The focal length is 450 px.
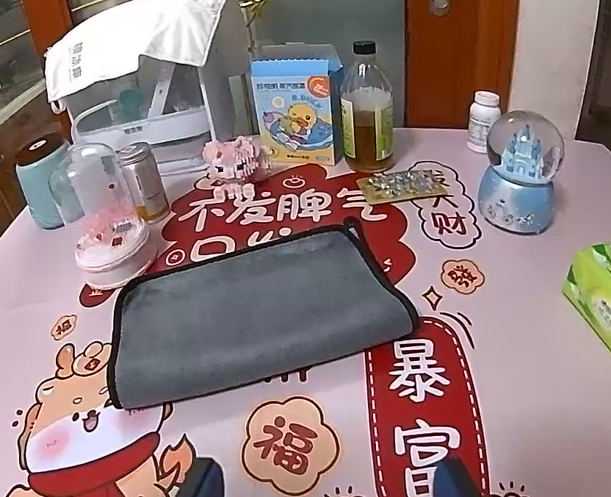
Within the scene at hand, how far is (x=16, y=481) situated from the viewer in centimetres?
32.7

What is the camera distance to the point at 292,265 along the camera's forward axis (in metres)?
0.507

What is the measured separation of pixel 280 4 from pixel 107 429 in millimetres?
710

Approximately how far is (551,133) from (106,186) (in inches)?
20.64

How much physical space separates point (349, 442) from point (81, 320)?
0.352 metres

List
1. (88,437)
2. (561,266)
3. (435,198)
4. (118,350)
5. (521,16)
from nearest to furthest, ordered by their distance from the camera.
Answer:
(88,437) → (118,350) → (561,266) → (435,198) → (521,16)

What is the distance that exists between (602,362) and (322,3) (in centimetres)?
70.0

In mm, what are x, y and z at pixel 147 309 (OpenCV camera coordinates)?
(-175, 63, 476)

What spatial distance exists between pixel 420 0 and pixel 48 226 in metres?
0.727

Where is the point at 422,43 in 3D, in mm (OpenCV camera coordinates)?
(199, -377, 730)

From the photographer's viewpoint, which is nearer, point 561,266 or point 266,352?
point 266,352

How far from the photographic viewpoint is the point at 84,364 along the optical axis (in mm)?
437

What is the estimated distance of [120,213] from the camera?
1.701ft

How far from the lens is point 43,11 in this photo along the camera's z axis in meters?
0.670

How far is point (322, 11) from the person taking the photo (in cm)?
72.8

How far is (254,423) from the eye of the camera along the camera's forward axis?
0.362 m

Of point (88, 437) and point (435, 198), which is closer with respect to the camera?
point (88, 437)

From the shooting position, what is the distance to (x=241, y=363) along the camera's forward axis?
1.278ft

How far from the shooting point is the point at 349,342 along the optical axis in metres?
0.402

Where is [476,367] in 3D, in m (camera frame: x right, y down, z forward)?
(0.159, 0.106, 0.384)

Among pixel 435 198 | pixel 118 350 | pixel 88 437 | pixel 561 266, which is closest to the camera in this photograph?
pixel 88 437

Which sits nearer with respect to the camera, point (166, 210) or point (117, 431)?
point (117, 431)

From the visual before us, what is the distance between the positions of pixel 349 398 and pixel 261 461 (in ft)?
0.312
